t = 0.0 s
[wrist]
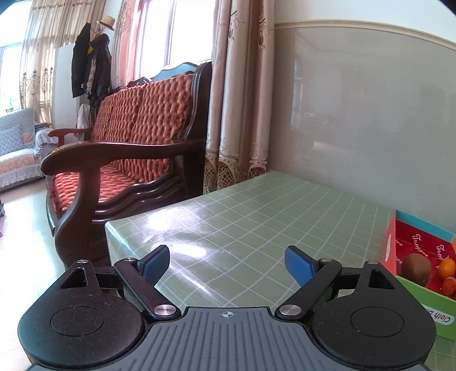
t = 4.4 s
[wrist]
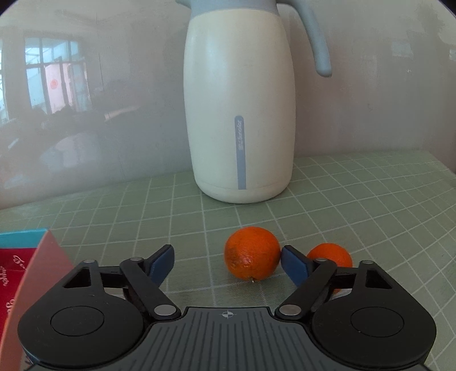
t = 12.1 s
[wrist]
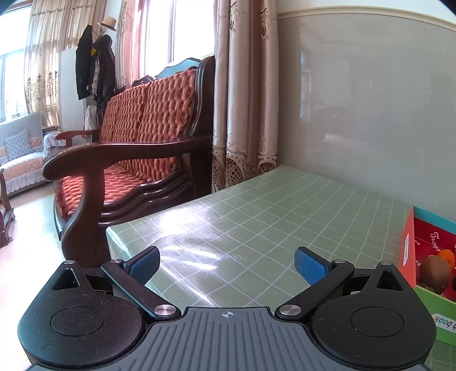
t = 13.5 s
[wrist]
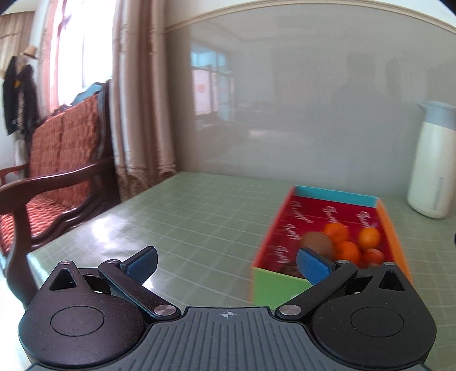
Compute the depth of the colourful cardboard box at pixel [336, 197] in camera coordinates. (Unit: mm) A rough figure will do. 352
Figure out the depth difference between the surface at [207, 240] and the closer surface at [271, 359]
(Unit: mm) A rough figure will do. 289
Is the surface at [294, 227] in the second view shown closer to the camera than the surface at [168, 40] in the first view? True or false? True
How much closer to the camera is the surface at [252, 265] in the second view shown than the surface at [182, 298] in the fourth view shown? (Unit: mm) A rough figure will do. 83
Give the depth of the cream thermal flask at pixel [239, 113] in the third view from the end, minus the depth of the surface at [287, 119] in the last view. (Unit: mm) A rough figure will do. -346
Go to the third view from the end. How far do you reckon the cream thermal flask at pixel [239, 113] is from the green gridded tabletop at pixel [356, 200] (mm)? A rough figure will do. 175
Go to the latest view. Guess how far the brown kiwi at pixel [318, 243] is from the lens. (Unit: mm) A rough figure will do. 235
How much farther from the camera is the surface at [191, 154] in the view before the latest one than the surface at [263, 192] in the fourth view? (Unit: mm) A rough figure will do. 231
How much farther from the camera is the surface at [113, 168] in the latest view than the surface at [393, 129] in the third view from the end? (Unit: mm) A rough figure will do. 348
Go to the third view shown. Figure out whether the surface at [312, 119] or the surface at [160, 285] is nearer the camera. surface at [160, 285]
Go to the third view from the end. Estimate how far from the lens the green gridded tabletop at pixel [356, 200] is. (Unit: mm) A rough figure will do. 231
